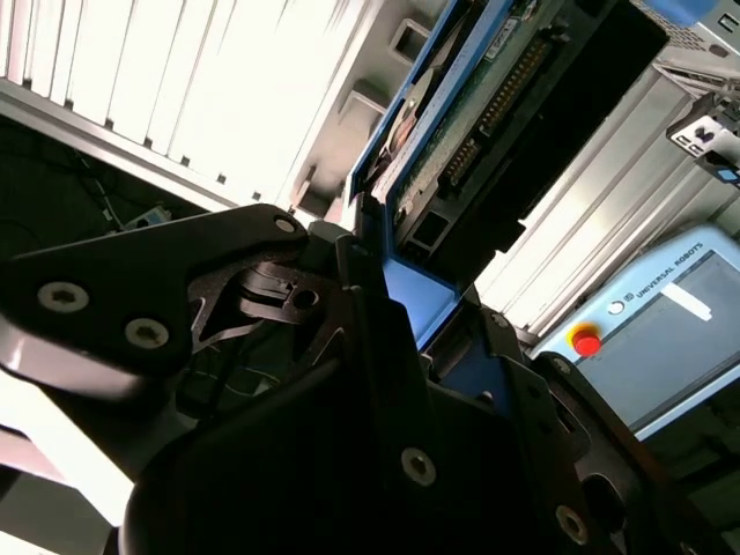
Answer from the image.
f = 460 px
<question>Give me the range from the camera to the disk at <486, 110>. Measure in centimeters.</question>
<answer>11.8 centimeters</answer>
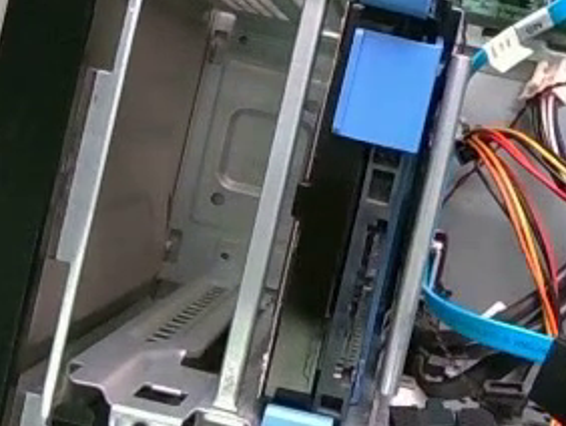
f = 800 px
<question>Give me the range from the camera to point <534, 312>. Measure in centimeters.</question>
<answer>27.0 centimeters</answer>
